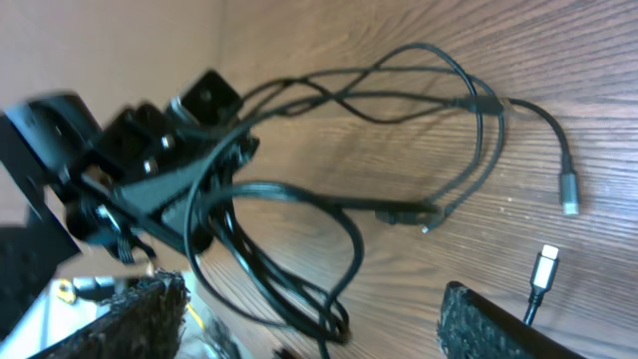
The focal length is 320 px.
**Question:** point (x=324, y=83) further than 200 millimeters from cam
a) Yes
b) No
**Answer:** a

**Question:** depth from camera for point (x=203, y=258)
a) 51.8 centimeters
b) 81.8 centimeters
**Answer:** b

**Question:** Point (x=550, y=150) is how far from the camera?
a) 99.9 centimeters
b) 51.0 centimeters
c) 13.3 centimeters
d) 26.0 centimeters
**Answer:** d

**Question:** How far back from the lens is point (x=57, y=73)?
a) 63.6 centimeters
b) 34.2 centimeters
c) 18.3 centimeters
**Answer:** a

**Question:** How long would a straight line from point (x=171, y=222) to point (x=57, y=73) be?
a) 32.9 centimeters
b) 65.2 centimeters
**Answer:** b

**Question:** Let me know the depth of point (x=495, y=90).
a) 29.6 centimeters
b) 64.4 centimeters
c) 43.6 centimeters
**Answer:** a

